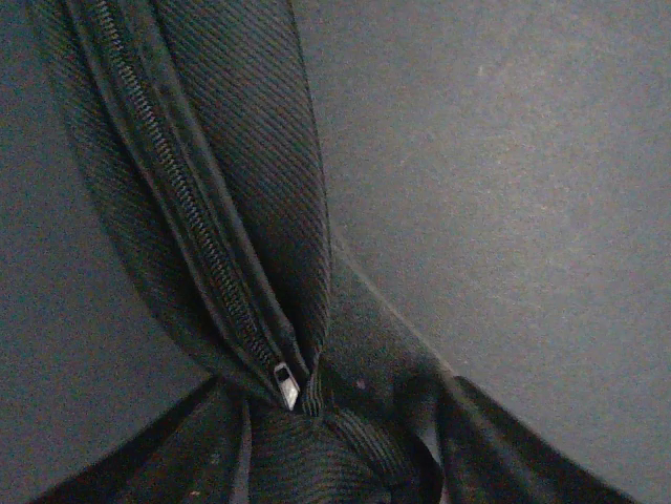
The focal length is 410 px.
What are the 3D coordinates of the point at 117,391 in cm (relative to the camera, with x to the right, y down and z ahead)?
(-5.4, 3.3, 10.1)

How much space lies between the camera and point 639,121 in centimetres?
9.1

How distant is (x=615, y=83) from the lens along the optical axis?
0.090 metres

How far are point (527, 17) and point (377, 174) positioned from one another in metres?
0.047

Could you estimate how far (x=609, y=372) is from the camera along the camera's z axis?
0.100m

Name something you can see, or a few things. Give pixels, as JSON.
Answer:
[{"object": "black tie", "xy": [231, 158]}]

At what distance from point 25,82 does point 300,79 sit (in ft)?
0.201

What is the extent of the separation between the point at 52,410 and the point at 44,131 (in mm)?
67

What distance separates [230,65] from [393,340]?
0.231ft

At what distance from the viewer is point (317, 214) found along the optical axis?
3.38 inches

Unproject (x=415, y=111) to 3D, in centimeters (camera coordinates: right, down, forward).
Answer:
(1.8, -3.2, 9.1)

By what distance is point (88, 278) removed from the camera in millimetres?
96

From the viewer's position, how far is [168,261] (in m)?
0.088

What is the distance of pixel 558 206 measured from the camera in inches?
3.71

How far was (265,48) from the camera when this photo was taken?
0.082 m
